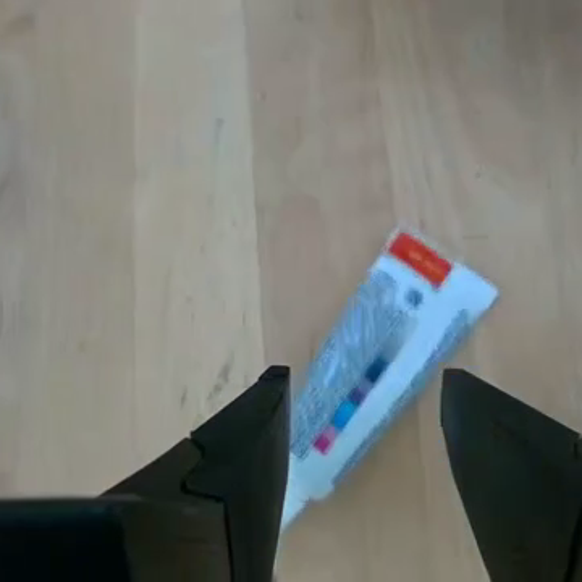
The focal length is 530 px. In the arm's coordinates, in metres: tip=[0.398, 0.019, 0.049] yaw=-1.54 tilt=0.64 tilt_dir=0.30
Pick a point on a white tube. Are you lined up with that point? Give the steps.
White tube: at (382, 364)
Going straight down, the gripper lands at: (379, 401)
Error right in the image ≈ 0.000 m
Error up in the image ≈ 0.010 m
Image right, in the arm's axes = (cos(yaw), sin(yaw)) = (cos(-1.54), sin(-1.54)) = (0.031, -1.000)
Image up, in the arm's axes = (-sin(yaw), cos(yaw)) = (1.000, 0.031)
Move = error right × image right + error up × image up = 0.000 × (0.031, -1.000) + 0.010 × (1.000, 0.031) = (0.010, 0.000) m
Goal = tip + move = (0.398, 0.019) + (0.010, 0.000) = (0.408, 0.019) m
Length of the move = √(0.010² + 0.000²) = 0.010 m
Lined up (within 0.02 m)? 0.010 < 0.02, so yes
